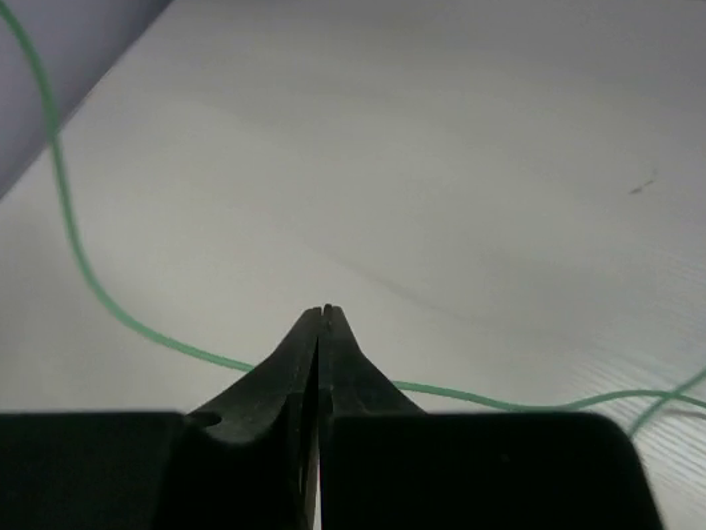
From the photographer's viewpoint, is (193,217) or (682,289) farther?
(193,217)

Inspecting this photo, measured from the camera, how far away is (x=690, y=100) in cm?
39.5

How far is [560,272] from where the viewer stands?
37.3 cm

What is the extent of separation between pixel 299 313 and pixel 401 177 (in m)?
0.145

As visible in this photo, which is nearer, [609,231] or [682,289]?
[682,289]

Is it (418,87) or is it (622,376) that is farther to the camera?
(418,87)

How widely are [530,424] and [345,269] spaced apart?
1.309 feet

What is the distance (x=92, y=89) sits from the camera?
0.678 m

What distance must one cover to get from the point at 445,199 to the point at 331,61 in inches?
8.69

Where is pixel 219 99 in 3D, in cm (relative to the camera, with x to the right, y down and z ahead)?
(-15.0, -18.6, 58.1)

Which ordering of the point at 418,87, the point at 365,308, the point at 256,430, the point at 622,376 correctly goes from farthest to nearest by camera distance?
the point at 418,87 > the point at 365,308 > the point at 622,376 > the point at 256,430

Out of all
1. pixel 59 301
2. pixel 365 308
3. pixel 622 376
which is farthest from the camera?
pixel 59 301

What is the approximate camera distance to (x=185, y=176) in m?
0.545

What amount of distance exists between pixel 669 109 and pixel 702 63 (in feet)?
0.164

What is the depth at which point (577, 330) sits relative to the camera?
0.353 meters

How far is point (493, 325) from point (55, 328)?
1.374 ft

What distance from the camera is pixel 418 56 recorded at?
1.666 feet

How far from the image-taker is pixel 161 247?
20.21 inches

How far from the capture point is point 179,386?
0.437 meters

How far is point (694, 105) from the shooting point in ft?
1.286

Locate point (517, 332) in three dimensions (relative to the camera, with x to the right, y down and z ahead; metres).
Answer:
(0.113, 0.046, 0.365)

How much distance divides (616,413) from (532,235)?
0.134m

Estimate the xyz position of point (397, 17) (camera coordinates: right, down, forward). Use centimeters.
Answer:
(4.6, -25.8, 54.2)
